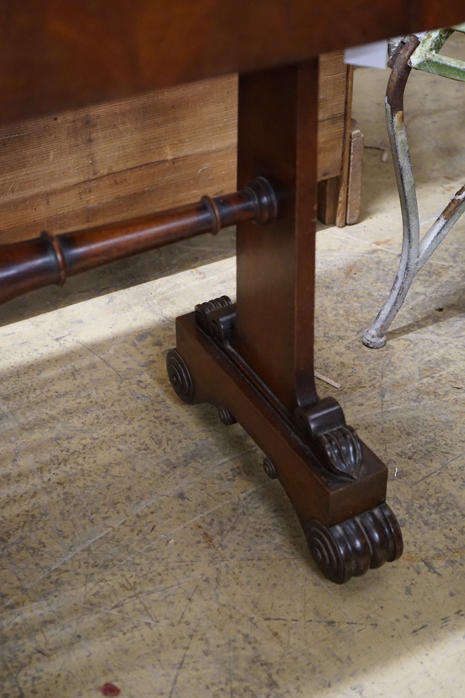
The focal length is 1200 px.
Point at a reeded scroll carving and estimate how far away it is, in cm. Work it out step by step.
Pixel: (355, 544)
Edge pixels: (311, 556), (400, 530)
Span in pixels = √((400 - 311)² + (556 - 530)²) = 93 px
Real span ≈ 10.5 cm
Distance = focal length × real span / span in pixels = 1200 × 10.5 / 93 = 135.5 cm
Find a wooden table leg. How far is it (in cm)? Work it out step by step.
Pixel: (282, 340)
Edge pixels: (243, 75), (330, 578)
Span in pixels = √((330 - 243)² + (578 - 75)²) = 510 px
Real span ≈ 59.3 cm
Distance = focal length × real span / span in pixels = 1200 × 59.3 / 510 = 139.5 cm
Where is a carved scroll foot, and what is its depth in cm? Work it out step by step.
Pixel: (292, 447)
Edge pixels: (181, 318), (390, 560)
Span in pixels = √((390 - 181)² + (560 - 318)²) = 320 px
Real span ≈ 37.4 cm
Distance = focal length × real span / span in pixels = 1200 × 37.4 / 320 = 140.2 cm
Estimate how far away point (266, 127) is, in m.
1.360
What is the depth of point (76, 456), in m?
1.589
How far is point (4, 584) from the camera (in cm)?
141.0
